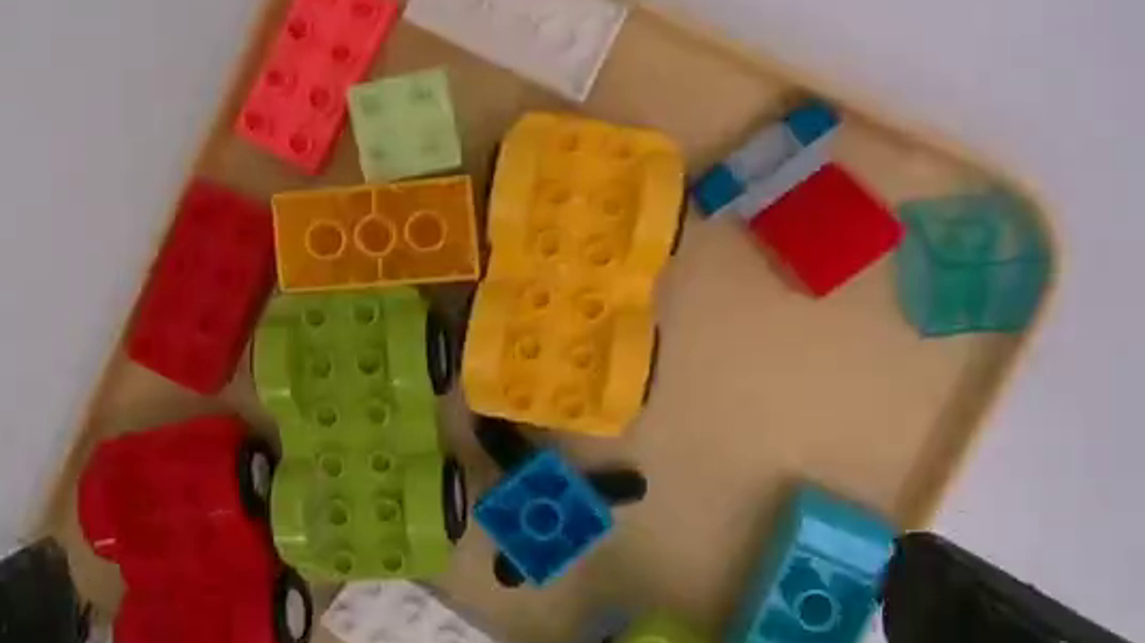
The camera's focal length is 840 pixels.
* **the rectangular orange plastic brick aperture needed:** 32mm
* **longest extent of the rectangular orange plastic brick:** 65mm
* **the shallow tan tray depth value:** 273mm
